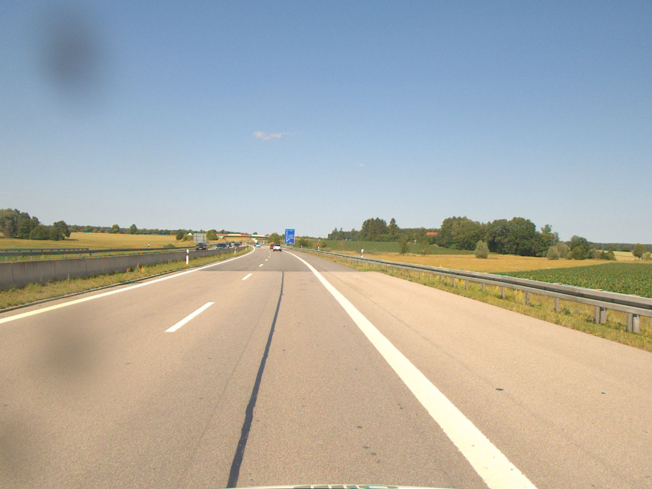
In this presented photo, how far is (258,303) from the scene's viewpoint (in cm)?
1775

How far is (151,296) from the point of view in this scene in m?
20.2

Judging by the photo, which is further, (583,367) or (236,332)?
(236,332)

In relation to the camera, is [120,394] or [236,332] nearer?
[120,394]

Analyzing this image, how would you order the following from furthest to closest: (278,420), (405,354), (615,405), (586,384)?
(405,354) → (586,384) → (615,405) → (278,420)

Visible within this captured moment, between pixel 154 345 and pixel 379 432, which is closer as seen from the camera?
pixel 379 432

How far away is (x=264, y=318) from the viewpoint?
14.1 m

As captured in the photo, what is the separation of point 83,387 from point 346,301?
11.8 meters

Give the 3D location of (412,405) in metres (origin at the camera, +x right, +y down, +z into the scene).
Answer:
(0.85, 1.51, 6.52)

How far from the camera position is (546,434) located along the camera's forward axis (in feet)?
18.2

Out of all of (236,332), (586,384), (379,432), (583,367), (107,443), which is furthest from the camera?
(236,332)

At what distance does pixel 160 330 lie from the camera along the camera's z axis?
12093mm

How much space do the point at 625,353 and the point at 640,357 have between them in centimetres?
32

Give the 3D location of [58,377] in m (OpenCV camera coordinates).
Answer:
(-3.13, 1.49, 7.64)

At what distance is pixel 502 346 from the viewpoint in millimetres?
10384

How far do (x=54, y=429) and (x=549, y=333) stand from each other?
9.10 metres

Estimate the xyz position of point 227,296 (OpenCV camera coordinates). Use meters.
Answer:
(-3.07, 1.53, 20.45)

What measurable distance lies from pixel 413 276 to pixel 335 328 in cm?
1758

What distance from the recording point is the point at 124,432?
17.8ft

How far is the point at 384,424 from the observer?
578cm

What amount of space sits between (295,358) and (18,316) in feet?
26.2

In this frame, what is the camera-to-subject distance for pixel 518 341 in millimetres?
10988

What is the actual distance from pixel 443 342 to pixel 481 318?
3.93 metres
